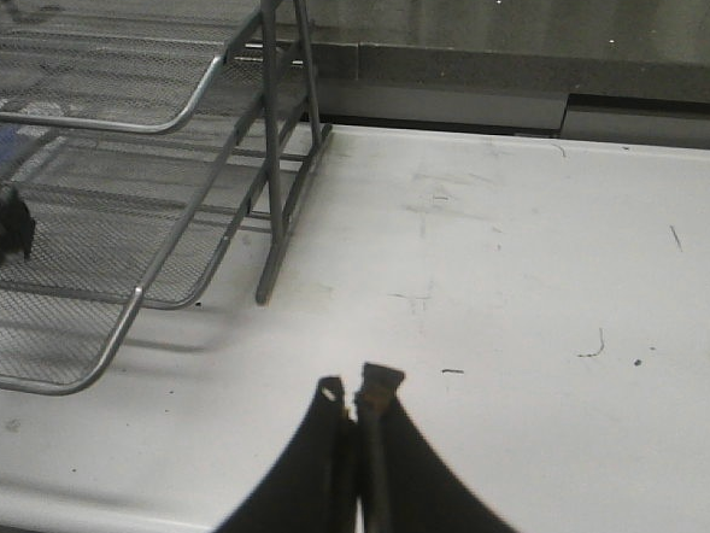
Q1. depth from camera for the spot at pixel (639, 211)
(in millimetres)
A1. The spot at pixel (639, 211) has a depth from the camera of 556 millimetres.

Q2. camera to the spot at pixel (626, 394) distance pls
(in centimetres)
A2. The spot at pixel (626, 394) is at a depth of 40.1 centimetres.

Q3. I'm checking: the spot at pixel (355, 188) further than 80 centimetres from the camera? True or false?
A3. false

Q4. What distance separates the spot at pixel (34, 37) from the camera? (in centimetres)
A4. The spot at pixel (34, 37) lies at roughly 45.5 centimetres from the camera.

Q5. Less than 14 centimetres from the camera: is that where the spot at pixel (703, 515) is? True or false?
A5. false

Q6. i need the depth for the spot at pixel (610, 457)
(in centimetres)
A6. From the lens, the spot at pixel (610, 457) is about 36.5 centimetres away.

